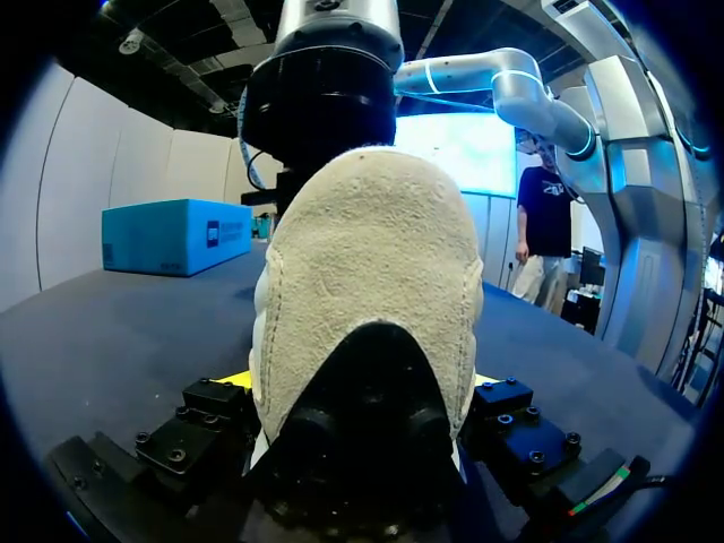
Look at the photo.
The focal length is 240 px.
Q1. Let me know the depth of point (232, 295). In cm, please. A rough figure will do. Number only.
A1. 30

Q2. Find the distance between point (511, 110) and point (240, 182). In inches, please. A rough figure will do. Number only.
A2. 109

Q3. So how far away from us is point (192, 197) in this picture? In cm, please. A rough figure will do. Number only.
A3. 201

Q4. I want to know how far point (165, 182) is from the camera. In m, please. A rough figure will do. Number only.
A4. 1.65

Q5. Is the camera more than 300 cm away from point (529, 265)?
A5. no

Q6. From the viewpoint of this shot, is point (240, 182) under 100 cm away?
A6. no

